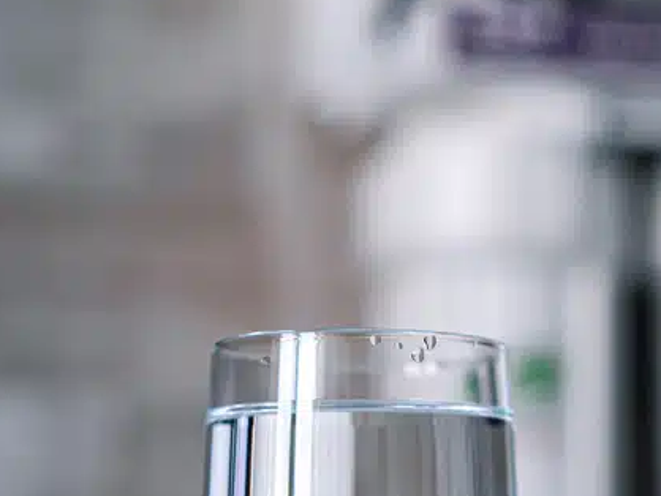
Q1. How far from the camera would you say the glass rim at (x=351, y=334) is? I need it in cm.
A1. 68.1

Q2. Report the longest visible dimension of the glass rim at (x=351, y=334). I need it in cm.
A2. 7.0

